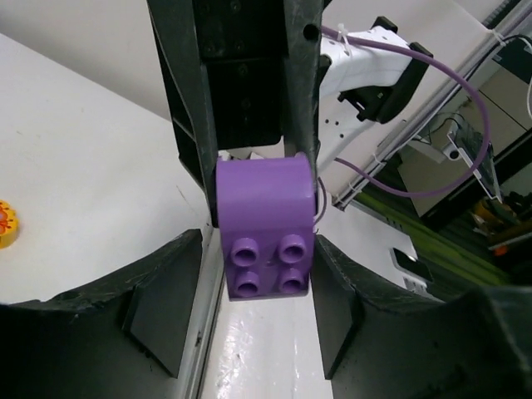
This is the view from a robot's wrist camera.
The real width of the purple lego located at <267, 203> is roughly 0.03 m.
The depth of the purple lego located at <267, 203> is 0.11 m.
